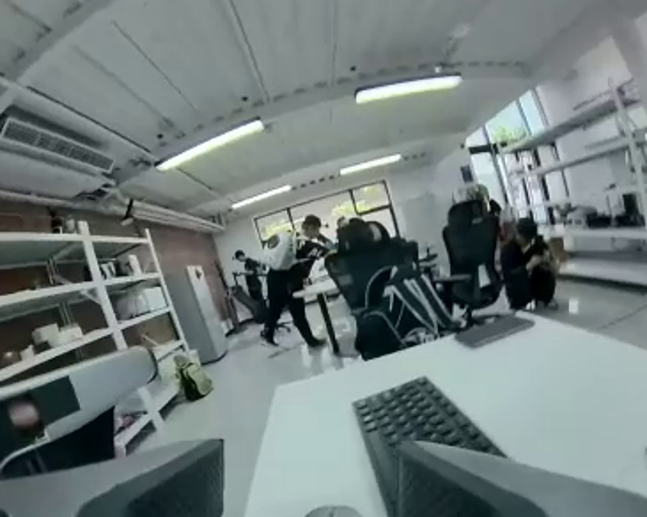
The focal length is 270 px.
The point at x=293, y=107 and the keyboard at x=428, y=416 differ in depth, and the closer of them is the keyboard at x=428, y=416.
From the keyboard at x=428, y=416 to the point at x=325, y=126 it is 4.3 m.
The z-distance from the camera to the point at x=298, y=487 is 0.2 m.
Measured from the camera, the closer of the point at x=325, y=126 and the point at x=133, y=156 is the point at x=133, y=156.
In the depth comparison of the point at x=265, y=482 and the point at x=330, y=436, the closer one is the point at x=265, y=482.
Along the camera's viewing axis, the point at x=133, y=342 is 2.8 m out.
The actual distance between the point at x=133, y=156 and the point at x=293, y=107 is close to 2.0 m.
